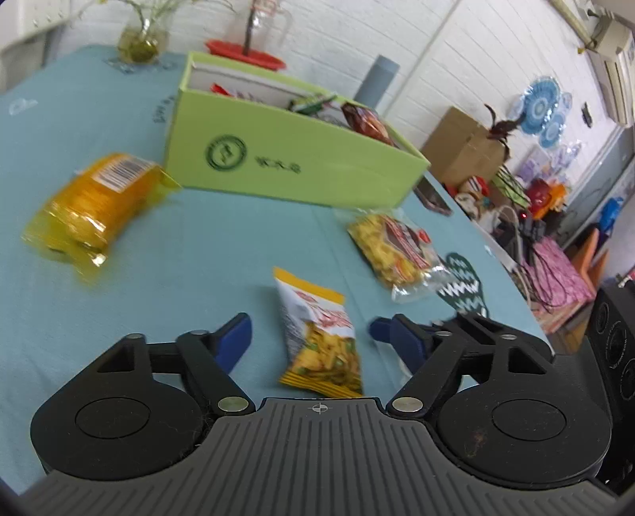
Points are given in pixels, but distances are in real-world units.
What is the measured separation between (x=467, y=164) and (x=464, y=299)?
0.72 metres

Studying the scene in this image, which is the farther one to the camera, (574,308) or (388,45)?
(574,308)

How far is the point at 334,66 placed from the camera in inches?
27.07

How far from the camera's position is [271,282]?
0.22m

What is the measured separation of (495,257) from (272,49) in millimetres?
643

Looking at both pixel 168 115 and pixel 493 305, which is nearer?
pixel 168 115

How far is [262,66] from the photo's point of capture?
485 millimetres

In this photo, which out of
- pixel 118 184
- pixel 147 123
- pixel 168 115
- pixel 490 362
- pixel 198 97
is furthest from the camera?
pixel 168 115

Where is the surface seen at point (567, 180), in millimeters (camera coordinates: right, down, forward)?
(1634, -464, 1447)

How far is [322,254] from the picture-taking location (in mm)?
271

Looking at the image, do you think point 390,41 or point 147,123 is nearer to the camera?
point 147,123

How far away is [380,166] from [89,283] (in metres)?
0.29

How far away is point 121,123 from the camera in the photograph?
264 millimetres

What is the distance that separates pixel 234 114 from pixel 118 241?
13.1 centimetres

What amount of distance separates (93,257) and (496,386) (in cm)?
20.7

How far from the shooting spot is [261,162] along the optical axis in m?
0.25

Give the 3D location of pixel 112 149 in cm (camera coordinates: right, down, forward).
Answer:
(-21.2, -10.0, 22.9)

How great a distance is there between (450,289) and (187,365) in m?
0.33

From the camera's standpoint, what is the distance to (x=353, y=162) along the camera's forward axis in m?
0.29

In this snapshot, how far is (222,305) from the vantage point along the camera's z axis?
18.5 cm

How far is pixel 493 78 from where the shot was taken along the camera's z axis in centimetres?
80.8

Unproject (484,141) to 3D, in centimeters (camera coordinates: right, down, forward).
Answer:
(52.0, -35.1, 81.5)

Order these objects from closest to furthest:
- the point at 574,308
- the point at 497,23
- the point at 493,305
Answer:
1. the point at 493,305
2. the point at 497,23
3. the point at 574,308
